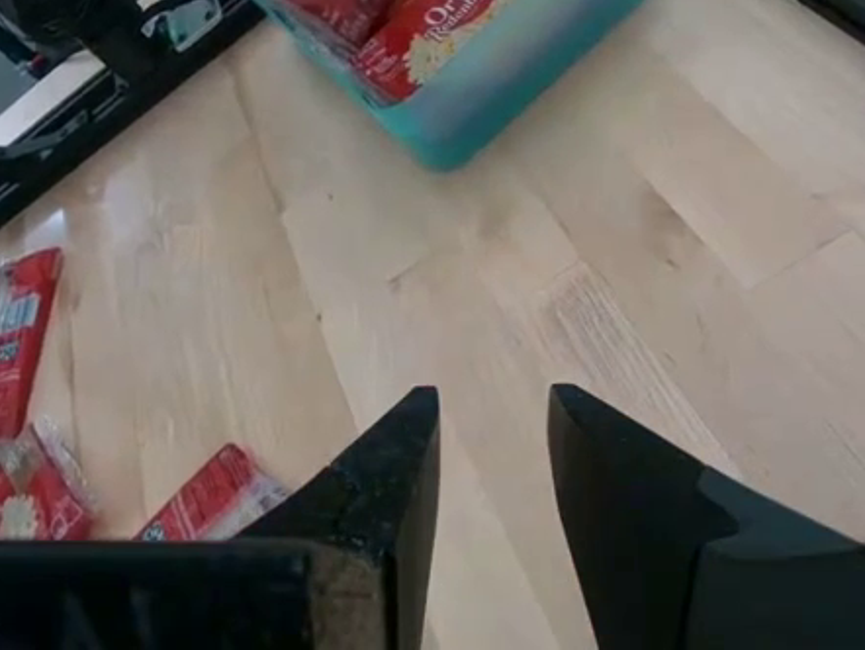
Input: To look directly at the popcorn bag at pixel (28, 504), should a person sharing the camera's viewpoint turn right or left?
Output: Left
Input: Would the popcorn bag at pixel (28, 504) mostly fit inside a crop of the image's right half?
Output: No
